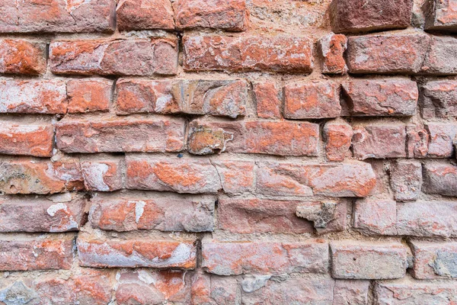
Q: Estimate how far from the lens the red brick at pixel (x=268, y=136) is.
[A] 64.0 cm
[B] 120.6 cm
A: A
Q: Estimate how far from the lens the spot at (x=68, y=97) is.
[A] 16.0 cm
[B] 131.0 cm
[C] 64.9 cm
[D] 32.2 cm
A: C
Q: Estimate how far from the lens the spot at (x=228, y=190) is.
[A] 64.7 cm
[B] 191.7 cm
[C] 111.3 cm
[D] 37.6 cm
A: A
Q: Estimate how far from the lens the spot at (x=452, y=115) is.
[A] 174.5 cm
[B] 106.6 cm
[C] 65.2 cm
[D] 39.8 cm
A: C
Q: Estimate how far from the lens the spot at (x=24, y=99) is.
[A] 36.8 cm
[B] 64.9 cm
[C] 114.6 cm
A: B
Q: dist the red brick at pixel (x=268, y=136) to the spot at (x=228, y=190)?
[A] 18.9 cm
[B] 12.8 cm
A: B
